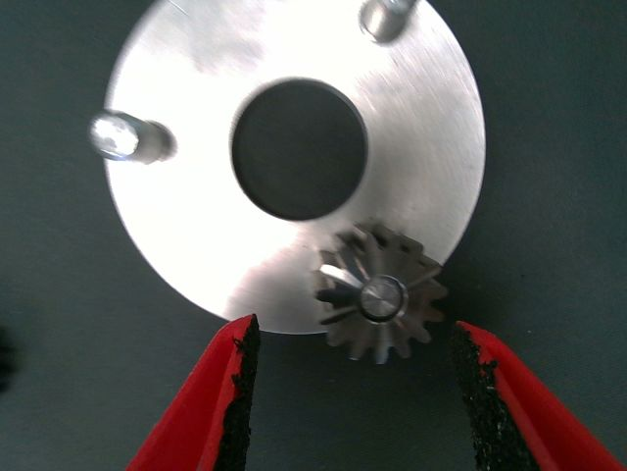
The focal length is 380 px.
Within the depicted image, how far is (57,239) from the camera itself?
0.141m

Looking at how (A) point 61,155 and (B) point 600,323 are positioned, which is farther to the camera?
(B) point 600,323

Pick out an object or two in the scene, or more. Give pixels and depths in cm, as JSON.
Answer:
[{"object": "disc", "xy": [197, 236], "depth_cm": 13.7}]

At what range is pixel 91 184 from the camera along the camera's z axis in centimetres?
13.8

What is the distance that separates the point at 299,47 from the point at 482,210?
9.0cm

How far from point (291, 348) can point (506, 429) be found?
0.313ft

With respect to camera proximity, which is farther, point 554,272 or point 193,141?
point 554,272

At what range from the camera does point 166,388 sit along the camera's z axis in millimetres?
151

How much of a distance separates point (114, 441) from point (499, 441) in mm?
150

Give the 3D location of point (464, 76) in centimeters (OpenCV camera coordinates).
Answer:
(5.1, -5.7, 13.3)

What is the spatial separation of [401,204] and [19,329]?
0.153 metres

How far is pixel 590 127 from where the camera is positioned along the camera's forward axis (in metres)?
0.146

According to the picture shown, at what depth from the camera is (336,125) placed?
0.457ft

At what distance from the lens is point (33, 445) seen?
0.498 ft

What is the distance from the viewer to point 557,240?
152 mm

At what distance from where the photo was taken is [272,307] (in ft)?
0.466

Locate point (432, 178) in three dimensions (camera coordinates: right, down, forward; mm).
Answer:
(41, -22, 138)

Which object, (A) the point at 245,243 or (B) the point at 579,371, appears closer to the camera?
(A) the point at 245,243
